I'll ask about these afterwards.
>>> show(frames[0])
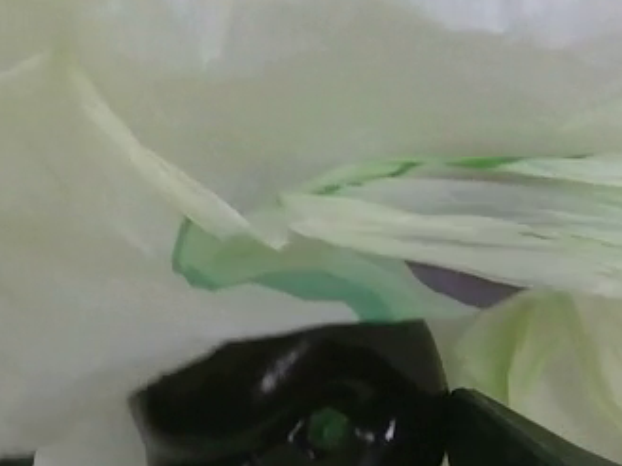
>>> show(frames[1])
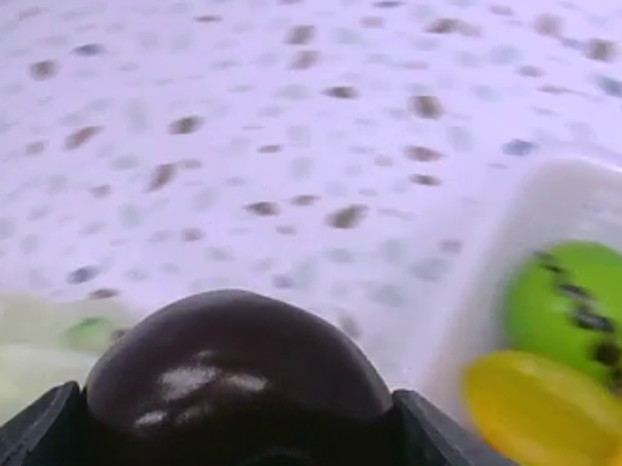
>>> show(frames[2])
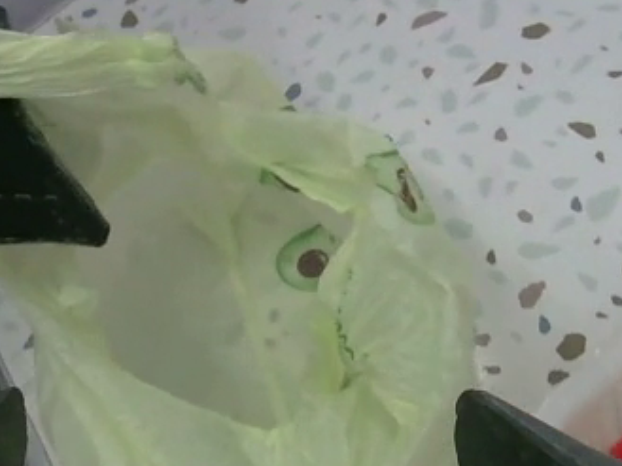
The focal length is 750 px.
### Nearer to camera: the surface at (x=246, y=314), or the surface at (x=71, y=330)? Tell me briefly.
Going with the surface at (x=71, y=330).

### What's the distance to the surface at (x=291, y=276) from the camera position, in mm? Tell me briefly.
Looks like 520 mm.

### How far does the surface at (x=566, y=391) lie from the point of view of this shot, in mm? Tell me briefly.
About 340 mm from the camera.

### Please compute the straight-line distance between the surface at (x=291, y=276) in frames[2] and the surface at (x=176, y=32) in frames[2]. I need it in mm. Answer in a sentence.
My estimate is 267 mm.

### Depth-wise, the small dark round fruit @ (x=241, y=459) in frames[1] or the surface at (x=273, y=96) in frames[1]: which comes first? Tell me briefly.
Should be the small dark round fruit @ (x=241, y=459) in frames[1].

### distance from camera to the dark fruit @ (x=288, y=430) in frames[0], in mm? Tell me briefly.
132 mm from the camera.

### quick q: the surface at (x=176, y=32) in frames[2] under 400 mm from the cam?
No.

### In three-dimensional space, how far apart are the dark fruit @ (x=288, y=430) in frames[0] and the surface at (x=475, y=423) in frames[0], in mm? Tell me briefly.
Roughly 33 mm in a straight line.

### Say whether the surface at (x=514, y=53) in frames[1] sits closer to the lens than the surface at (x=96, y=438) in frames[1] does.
No.

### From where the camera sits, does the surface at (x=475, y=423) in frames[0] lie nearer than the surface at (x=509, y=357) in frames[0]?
Yes.

